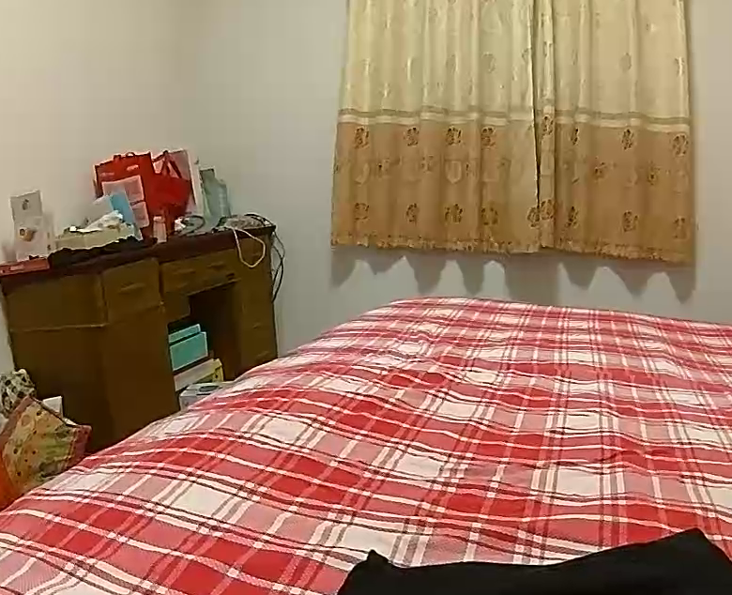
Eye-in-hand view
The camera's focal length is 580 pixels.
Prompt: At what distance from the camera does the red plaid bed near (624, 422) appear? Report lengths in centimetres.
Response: 67.2 centimetres

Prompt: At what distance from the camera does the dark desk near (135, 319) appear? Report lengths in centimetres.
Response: 199.5 centimetres

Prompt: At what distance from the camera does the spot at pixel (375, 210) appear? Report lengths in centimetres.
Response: 254.6 centimetres

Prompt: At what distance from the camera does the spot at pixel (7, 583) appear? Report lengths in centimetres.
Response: 34.7 centimetres

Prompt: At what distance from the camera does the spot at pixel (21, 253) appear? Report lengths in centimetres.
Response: 187.0 centimetres

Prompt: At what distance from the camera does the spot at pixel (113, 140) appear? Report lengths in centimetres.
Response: 253.0 centimetres

